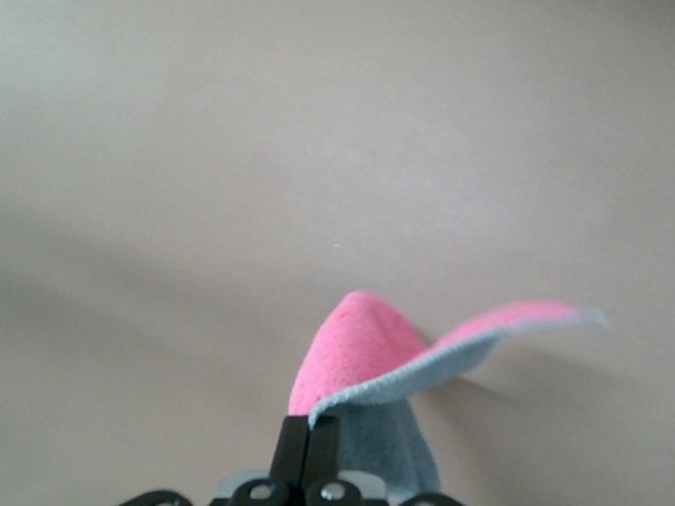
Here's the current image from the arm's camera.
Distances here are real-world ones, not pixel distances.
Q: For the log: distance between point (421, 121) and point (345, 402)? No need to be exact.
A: 0.39 meters
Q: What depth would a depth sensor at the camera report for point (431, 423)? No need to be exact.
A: 0.50 meters
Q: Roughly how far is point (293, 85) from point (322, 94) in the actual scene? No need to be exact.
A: 0.03 meters
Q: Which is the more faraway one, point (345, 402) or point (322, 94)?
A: Point (322, 94)
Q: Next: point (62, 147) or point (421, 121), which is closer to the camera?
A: Point (421, 121)
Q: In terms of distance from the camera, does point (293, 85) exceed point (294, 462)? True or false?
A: True
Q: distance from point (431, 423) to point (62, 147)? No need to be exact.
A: 0.48 meters
